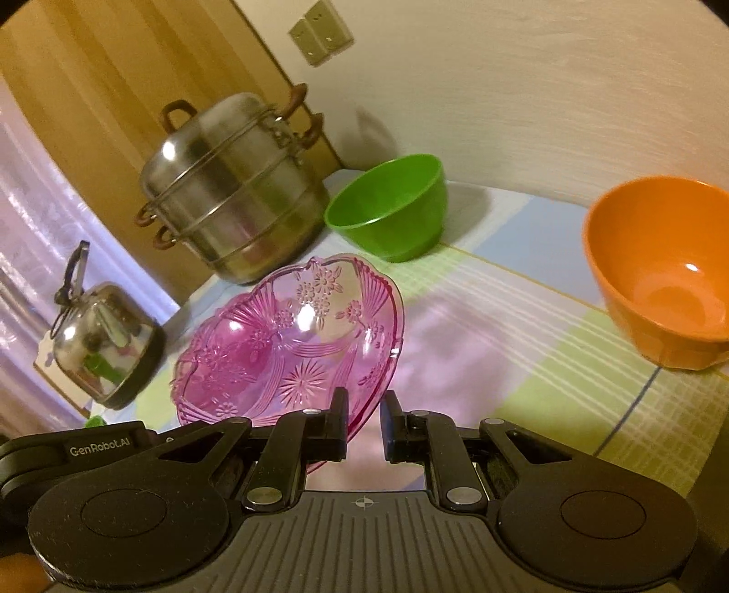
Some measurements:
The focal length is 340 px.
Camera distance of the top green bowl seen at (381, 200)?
Estimated at 436 millimeters.

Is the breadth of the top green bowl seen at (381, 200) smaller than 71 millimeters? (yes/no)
no

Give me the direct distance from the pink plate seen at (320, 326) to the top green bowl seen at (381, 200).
The distance is about 280 millimeters.

